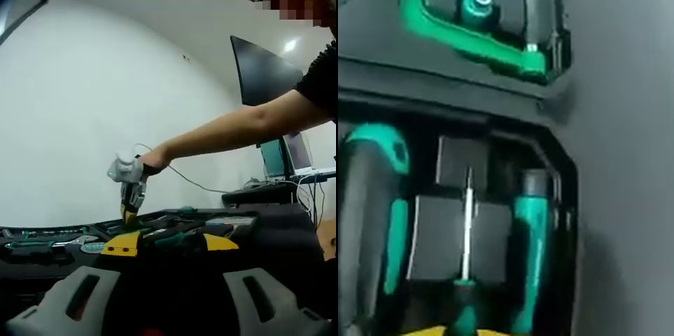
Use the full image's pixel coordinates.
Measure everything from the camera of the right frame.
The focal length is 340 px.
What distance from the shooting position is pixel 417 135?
0.137 m

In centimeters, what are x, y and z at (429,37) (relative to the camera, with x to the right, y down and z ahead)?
(-3.2, -5.6, 13.2)

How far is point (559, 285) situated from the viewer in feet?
0.454

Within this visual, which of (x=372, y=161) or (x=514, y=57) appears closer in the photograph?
(x=372, y=161)

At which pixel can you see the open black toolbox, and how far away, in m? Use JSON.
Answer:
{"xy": [462, 159], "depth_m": 0.143}

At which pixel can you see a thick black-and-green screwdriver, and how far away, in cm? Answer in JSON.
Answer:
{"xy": [367, 249], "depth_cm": 10.8}

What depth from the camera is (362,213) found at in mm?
110

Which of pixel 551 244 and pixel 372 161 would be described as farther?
pixel 551 244

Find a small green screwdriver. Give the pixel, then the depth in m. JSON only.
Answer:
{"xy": [463, 321], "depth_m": 0.113}

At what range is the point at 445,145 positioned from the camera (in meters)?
0.141

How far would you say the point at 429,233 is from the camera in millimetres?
122

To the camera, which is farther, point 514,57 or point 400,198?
point 514,57

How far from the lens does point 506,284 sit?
0.435ft

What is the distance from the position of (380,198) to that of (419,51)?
0.061m

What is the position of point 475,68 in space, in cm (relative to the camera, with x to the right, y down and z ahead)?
(-1.2, -4.1, 13.5)

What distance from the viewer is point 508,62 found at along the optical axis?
14.9cm

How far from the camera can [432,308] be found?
11.7 centimetres

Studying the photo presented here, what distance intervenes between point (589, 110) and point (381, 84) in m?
0.126

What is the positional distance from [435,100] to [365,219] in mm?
52
